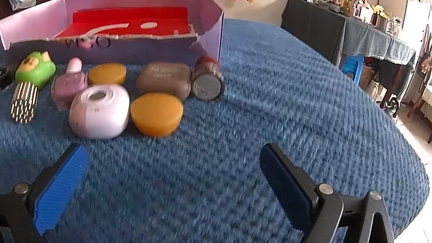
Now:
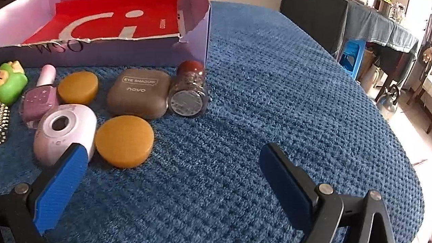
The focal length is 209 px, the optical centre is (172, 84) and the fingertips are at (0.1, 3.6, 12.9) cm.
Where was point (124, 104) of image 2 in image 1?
[153, 86]
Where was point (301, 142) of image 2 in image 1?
[307, 119]
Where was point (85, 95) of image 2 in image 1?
[115, 80]
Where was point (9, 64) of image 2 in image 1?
[38, 53]
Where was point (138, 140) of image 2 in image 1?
[170, 109]
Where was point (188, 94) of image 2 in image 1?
[209, 78]
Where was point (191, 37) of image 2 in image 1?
[206, 38]
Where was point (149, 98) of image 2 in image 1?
[174, 82]
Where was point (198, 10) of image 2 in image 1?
[210, 18]
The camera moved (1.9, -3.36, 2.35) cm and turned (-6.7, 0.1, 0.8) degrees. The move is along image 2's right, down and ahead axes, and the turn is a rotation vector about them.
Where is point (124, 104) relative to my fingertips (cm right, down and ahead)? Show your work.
Same point in image 1: (153, 86)
Lens distortion: small
Corrected for the turn = (153, 86) rotated by (6.7, -0.1, -0.8) degrees = (152, 62)
Disparity in y = 62 - 104 = -42 px
Pixels from centre = 62 - 84 = -22 px
Depth = (focal length * move down - pixels from centre * move ahead) / disparity = (209 * (-3.36) - (-22) * 2.35) / (-42) = (-702.24 - (-51.7)) / (-42) = -650.54 / (-42) = 15.5 cm
Right of the camera = (x - centre x) * depth / focal length = (124 - 172) * 15.5 / 209 = -3.6 cm
Down from the camera = (y - centre y) * depth / focal length = (104 - 84) * 15.5 / 209 = 1.5 cm
From the fingertips = (right, down, depth) - fingertips = (-3.6, 1.5, 15.5) - (0.1, 3.6, 12.9) = (-3.7, -2.1, 2.6) cm
Between the fingers? no
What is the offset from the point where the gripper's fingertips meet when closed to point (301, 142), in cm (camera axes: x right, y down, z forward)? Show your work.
Same point in image 1: (307, 119)
Lens distortion: too large to triangulate
Depth ~ 13.6 cm
Right of the camera ~ 10.0 cm
Down from the camera ~ 4.5 cm
From the fingertips = (right, down, depth) - fingertips = (10.0, 4.5, 13.6) - (0.1, 3.6, 12.9) = (9.9, 0.9, 0.7) cm
Between the fingers? no
